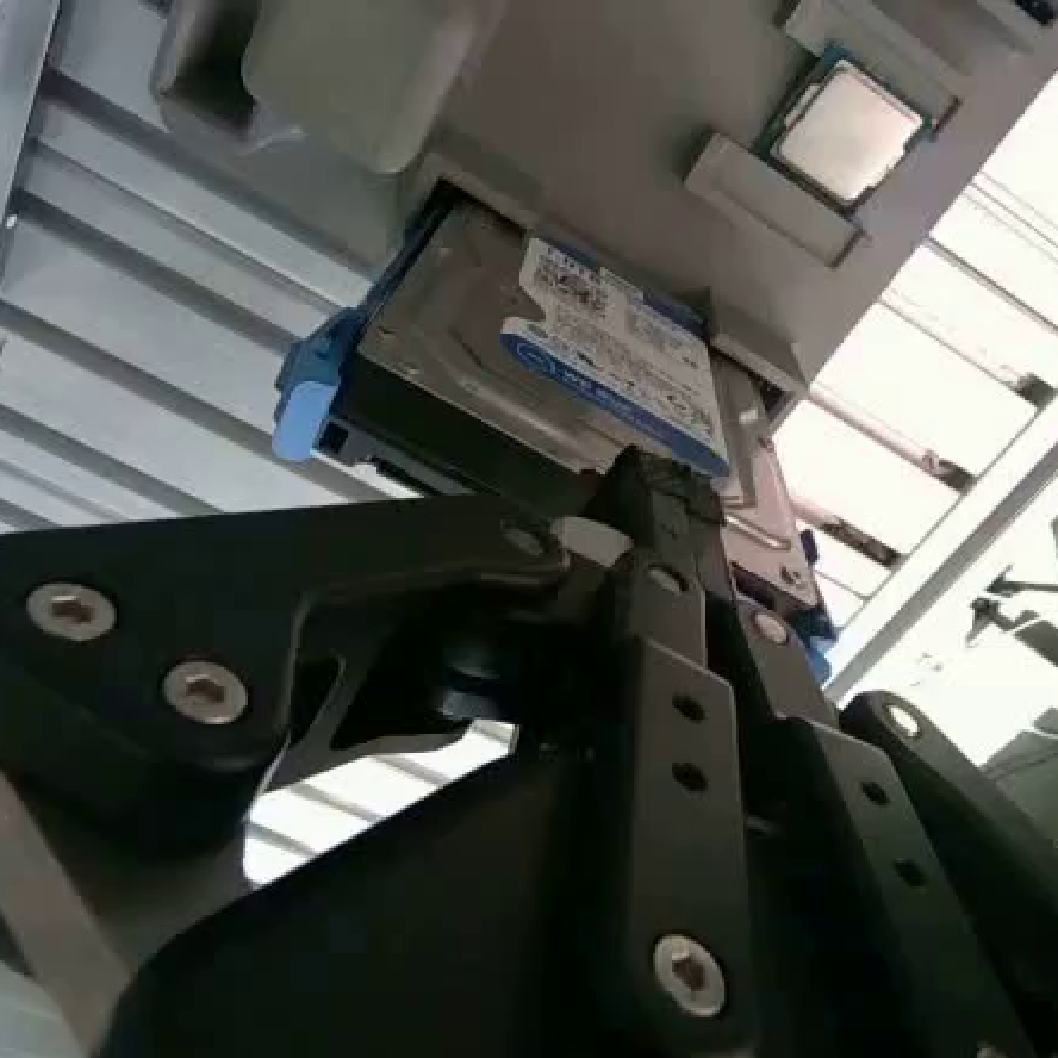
the square silver processor chip width = 34 mm
